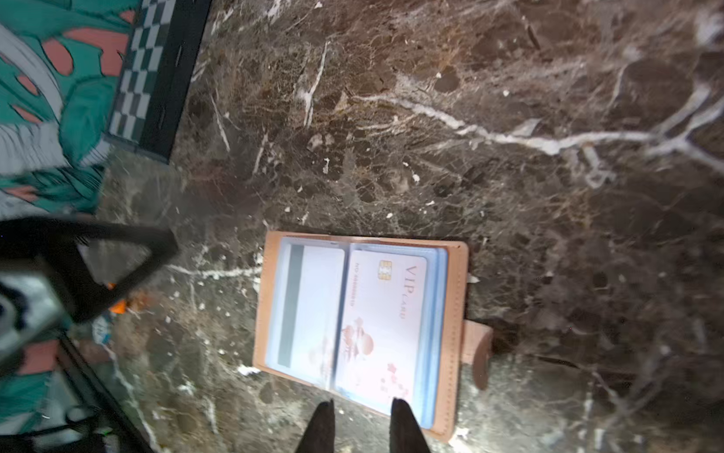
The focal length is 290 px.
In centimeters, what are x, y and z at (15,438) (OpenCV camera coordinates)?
(-35.3, 20.1, 28.0)

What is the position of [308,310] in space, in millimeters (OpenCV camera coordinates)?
(-40, 59, 215)

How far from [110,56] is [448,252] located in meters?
0.702

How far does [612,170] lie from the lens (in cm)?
14.4

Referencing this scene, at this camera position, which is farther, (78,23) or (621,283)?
(78,23)

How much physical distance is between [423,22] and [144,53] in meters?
0.375

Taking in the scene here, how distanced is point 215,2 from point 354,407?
0.461 metres

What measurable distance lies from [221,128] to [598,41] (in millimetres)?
333

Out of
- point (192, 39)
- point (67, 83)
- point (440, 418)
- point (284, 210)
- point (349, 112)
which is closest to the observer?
point (440, 418)

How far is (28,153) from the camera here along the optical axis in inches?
18.83

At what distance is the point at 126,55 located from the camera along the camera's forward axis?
425 mm

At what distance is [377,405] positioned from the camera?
0.176 meters

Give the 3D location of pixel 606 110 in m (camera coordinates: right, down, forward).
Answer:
(0.120, -0.053, 0.150)

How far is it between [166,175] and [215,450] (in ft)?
1.034

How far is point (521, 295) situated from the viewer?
6.05 inches

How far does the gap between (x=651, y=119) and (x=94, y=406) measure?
2.121 feet

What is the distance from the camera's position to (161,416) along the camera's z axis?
1.030 ft

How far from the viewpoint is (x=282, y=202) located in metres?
0.264

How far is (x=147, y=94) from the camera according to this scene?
369 millimetres

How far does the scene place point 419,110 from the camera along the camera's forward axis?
20.5 centimetres

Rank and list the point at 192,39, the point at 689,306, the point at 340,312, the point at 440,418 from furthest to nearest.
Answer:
1. the point at 192,39
2. the point at 340,312
3. the point at 440,418
4. the point at 689,306

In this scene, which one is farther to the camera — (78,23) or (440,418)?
(78,23)

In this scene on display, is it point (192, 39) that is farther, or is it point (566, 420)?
point (192, 39)
